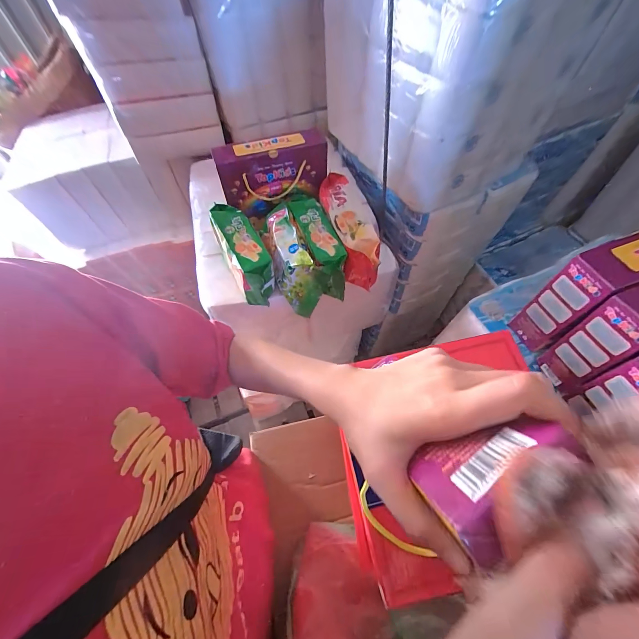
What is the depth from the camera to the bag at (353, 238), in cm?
70.6
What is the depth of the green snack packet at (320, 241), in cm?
70.7
